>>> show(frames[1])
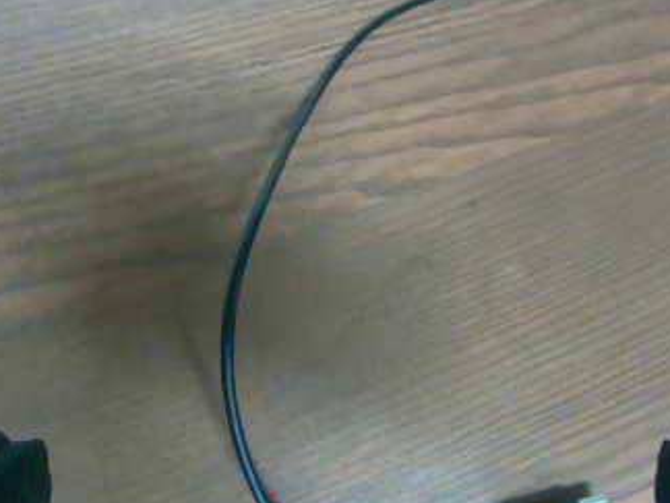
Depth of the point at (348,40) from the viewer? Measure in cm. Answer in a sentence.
Relative to the camera, the point at (348,40) sits at a depth of 34.9cm.
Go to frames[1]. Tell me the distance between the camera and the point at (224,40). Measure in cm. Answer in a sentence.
The picture puts the point at (224,40) at a depth of 34.1cm.
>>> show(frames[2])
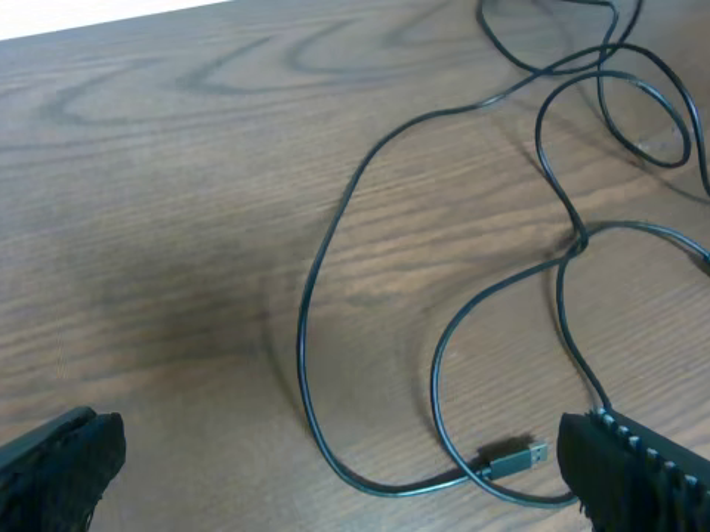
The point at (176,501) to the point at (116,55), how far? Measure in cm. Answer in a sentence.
Going straight from the point at (176,501) to the point at (116,55) covers 37.1cm.
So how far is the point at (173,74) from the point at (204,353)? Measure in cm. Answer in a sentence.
Between the point at (173,74) and the point at (204,353), the distance is 25.9cm.
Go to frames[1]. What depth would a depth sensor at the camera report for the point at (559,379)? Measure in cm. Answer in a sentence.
In camera coordinates, the point at (559,379) has a depth of 29.1cm.
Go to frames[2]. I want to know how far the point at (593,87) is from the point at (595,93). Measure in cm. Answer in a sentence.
As the crow flies, the point at (593,87) to the point at (595,93) is 0.9cm.
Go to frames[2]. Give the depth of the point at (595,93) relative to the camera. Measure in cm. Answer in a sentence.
The distance from the camera to the point at (595,93) is 47.6cm.
